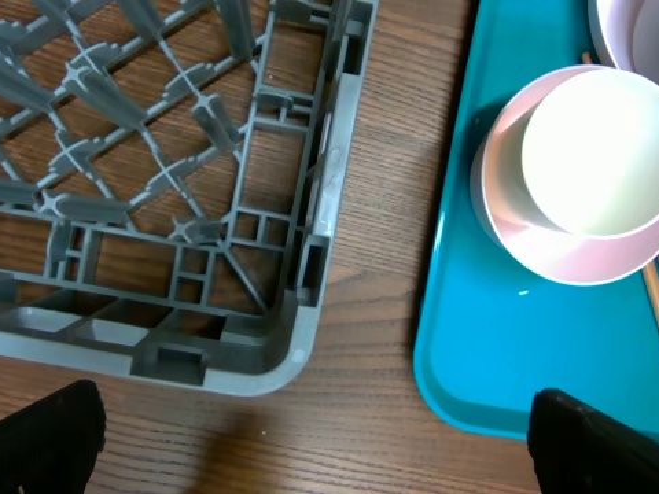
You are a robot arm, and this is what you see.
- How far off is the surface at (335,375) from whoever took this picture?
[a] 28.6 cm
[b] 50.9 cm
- a
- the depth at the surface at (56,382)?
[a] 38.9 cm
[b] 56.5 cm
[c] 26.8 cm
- c
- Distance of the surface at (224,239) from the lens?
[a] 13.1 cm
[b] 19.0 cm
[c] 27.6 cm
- c
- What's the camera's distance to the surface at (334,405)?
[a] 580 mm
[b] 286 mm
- b
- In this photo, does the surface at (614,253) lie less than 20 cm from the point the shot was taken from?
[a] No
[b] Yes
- a
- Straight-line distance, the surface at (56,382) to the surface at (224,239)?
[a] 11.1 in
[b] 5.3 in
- b
